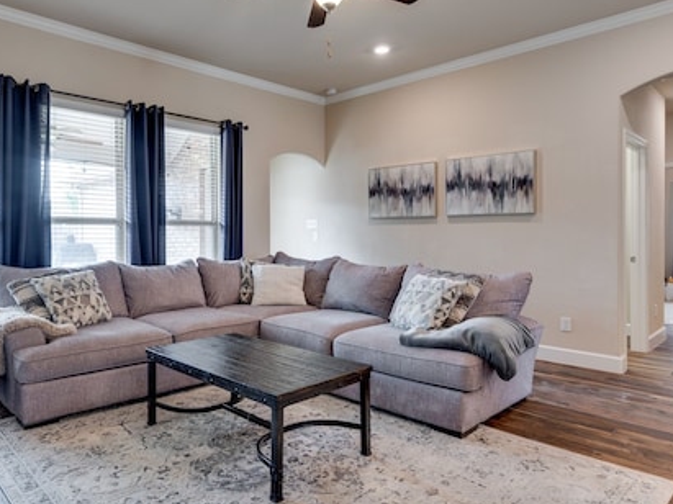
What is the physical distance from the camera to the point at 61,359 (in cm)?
291

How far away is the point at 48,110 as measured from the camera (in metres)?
3.76

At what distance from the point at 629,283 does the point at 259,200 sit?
3885mm

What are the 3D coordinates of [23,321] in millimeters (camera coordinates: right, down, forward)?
(-1938, 432, 2900)

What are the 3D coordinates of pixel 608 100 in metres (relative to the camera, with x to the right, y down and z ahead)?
(2.22, -1.27, 4.42)

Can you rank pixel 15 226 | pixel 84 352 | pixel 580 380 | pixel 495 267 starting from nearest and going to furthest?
pixel 84 352 < pixel 15 226 < pixel 580 380 < pixel 495 267

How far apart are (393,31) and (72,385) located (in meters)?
3.72

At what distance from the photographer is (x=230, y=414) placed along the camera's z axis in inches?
125

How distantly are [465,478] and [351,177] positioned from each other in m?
4.19

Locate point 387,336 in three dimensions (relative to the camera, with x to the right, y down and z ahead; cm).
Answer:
(32, 56, 345)

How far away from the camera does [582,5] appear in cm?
404

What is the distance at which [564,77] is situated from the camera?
4.61 m

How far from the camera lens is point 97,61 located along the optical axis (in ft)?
13.7

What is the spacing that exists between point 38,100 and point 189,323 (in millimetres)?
2157

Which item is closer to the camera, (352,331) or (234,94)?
(352,331)

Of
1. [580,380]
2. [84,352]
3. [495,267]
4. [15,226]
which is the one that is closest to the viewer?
[84,352]

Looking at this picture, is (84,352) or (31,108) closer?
(84,352)

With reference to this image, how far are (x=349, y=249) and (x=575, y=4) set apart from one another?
3352 millimetres

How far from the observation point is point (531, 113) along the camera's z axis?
15.7 ft

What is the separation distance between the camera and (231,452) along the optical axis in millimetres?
2667

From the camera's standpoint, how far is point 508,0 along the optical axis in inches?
152

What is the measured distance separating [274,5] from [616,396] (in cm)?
381

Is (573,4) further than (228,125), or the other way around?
(228,125)
